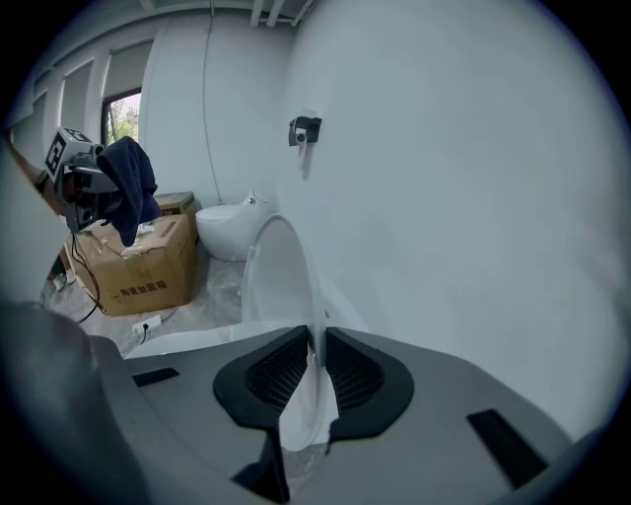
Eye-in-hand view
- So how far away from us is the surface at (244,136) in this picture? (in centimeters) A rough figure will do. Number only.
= 119
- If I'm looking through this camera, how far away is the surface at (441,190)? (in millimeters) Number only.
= 216
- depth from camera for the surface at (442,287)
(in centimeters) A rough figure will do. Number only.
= 23
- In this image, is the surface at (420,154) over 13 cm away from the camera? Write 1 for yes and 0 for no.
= 1
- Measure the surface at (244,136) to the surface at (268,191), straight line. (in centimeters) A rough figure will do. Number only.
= 65
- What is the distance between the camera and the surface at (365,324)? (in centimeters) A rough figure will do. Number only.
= 44
